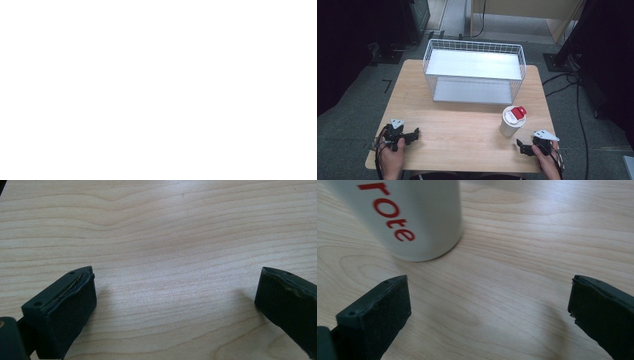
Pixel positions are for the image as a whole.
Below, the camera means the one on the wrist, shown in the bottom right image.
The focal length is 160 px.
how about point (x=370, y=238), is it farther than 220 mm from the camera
no
